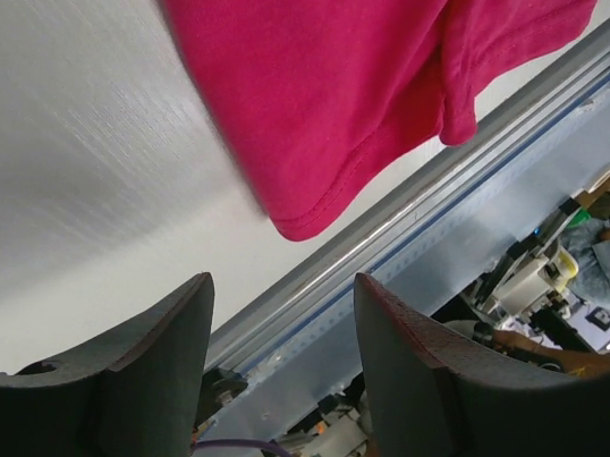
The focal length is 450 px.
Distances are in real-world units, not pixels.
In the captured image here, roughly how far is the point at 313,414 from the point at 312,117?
739 mm

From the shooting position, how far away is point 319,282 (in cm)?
31.7

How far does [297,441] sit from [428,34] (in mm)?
855

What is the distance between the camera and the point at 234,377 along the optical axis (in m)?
0.342

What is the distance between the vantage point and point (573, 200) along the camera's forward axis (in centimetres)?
80.5

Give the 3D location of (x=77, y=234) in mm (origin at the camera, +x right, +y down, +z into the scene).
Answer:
(-76, 2, 141)

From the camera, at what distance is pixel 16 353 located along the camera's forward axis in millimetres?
164

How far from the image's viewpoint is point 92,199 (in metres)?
0.134

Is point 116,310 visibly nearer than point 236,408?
Yes

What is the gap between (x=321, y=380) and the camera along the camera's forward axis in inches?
23.57

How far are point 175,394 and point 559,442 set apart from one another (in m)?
0.079

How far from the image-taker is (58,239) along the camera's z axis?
0.449ft

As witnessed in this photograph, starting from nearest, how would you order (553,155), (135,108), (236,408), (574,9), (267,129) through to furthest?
(135,108) → (267,129) → (574,9) → (236,408) → (553,155)

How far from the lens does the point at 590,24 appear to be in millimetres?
285

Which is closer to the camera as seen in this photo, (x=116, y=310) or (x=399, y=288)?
(x=116, y=310)

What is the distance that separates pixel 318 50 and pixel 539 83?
236 millimetres

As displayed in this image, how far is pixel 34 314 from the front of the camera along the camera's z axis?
0.154 metres

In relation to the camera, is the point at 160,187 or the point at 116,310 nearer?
the point at 160,187

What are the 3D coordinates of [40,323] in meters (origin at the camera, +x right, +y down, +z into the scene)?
(-0.102, 0.037, 0.160)

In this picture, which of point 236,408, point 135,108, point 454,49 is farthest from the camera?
point 236,408

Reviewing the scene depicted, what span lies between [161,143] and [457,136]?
0.131 m

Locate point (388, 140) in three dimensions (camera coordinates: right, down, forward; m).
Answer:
(0.037, -0.039, 0.201)

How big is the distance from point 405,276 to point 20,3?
418mm
